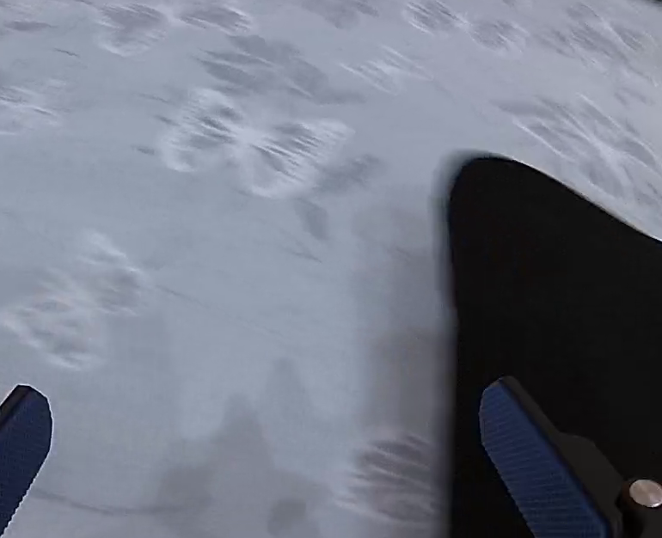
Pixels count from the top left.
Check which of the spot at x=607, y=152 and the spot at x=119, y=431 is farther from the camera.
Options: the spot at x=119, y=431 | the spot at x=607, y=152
the spot at x=607, y=152
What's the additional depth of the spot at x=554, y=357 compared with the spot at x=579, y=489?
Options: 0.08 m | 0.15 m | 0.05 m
0.15 m
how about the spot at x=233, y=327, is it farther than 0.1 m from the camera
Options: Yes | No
Yes
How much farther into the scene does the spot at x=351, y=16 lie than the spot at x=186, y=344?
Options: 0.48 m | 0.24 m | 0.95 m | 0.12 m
0.24 m
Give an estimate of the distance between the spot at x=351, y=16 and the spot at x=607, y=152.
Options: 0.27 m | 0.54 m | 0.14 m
0.27 m
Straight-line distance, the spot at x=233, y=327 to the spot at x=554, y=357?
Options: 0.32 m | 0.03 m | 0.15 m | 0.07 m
0.15 m
